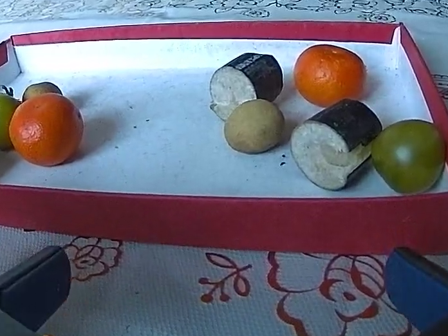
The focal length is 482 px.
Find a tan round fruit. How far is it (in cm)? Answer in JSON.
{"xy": [253, 127], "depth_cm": 24.3}
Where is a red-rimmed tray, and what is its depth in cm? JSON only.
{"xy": [178, 219], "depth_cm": 19.0}
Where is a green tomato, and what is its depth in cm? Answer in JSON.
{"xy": [408, 156], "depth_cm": 20.4}
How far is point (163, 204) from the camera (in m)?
0.185
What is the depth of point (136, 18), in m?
0.473
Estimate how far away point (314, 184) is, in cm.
22.8
